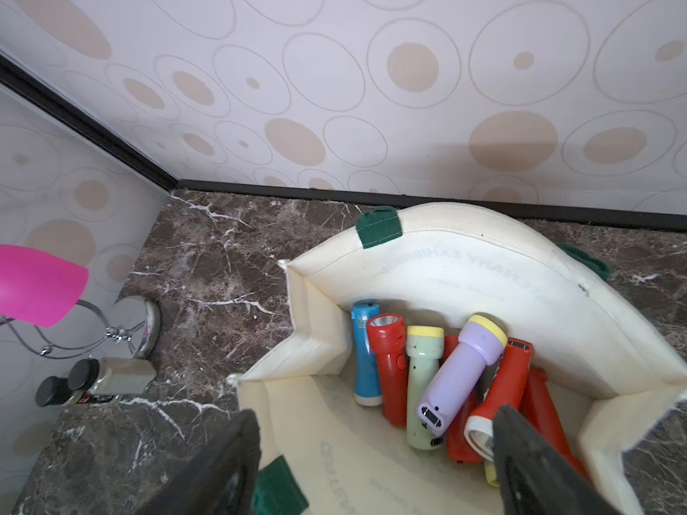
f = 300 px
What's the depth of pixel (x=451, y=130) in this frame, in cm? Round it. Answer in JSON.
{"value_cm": 37}
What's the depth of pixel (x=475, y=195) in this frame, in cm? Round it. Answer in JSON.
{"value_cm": 47}
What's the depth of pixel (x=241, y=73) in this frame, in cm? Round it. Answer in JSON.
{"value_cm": 41}
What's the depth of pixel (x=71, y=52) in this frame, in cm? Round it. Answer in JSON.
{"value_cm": 48}
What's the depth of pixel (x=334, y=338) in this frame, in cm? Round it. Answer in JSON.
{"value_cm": 33}
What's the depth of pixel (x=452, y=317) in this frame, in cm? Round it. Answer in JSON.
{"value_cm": 35}
